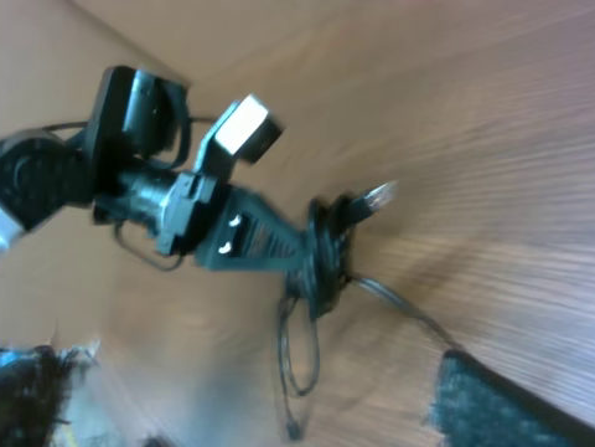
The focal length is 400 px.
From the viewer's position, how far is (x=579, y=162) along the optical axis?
1.143 ft

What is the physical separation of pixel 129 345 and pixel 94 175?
592 mm

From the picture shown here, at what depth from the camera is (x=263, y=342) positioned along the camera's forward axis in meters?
0.527

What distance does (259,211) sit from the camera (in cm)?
29.3

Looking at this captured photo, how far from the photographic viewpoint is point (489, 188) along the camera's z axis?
1.287ft

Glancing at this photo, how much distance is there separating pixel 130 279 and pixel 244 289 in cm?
42.9

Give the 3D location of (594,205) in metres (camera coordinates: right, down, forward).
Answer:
(0.226, -0.014, 0.331)

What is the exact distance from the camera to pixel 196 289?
0.681m

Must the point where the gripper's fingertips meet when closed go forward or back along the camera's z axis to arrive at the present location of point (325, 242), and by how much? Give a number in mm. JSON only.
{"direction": "forward", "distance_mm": 157}

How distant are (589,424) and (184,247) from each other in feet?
0.983

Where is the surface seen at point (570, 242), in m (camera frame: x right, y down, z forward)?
(0.211, 0.015, 0.333)

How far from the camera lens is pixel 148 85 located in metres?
0.304

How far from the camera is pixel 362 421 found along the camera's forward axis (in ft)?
1.301

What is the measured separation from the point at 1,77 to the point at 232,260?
0.802 metres

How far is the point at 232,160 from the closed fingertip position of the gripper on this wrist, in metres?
0.233

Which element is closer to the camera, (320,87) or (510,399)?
(510,399)

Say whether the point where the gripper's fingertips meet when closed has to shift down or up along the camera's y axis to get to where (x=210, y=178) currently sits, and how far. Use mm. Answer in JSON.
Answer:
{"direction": "up", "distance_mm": 66}

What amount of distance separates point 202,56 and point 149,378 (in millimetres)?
696

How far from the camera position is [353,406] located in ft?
1.338

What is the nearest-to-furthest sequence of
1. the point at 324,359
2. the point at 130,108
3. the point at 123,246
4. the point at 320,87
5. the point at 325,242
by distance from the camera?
the point at 325,242, the point at 130,108, the point at 324,359, the point at 320,87, the point at 123,246

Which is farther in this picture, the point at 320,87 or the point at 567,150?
the point at 320,87

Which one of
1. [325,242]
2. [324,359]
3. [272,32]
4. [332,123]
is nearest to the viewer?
[325,242]

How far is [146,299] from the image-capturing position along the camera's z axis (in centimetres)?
80.1

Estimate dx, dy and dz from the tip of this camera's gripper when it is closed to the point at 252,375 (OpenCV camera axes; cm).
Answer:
(-5.0, 16.3, 42.5)

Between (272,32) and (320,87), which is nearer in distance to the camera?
(320,87)

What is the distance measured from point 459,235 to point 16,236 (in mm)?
379

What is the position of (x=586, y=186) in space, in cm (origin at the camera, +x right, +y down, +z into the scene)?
(22.7, -2.9, 33.9)
